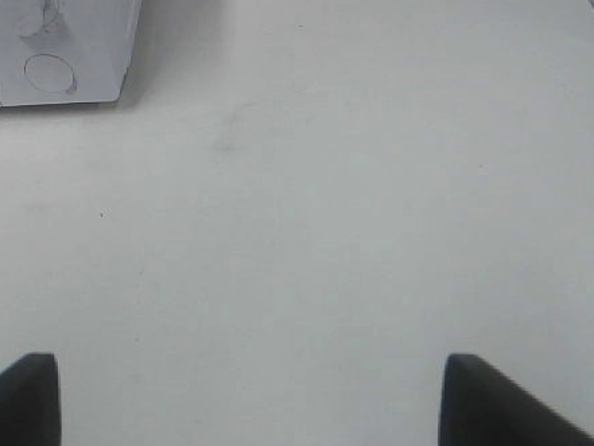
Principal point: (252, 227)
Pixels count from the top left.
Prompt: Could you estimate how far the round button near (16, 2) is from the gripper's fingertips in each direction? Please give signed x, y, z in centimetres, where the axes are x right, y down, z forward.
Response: (-15.1, -17.3, 31.3)

